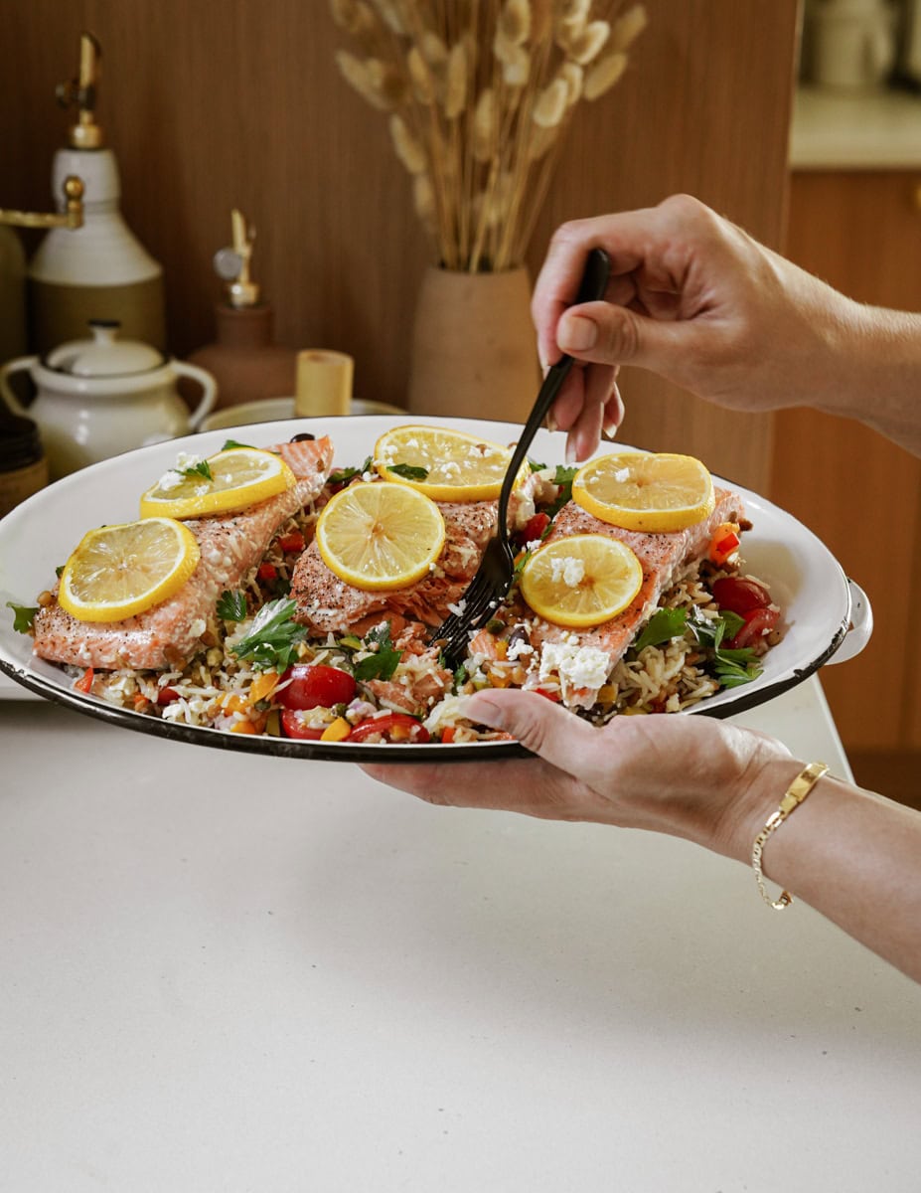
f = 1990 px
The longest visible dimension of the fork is 18 centimetres.
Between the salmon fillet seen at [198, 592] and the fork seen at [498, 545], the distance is 12 centimetres.
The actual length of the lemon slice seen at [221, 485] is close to 7 centimetres.
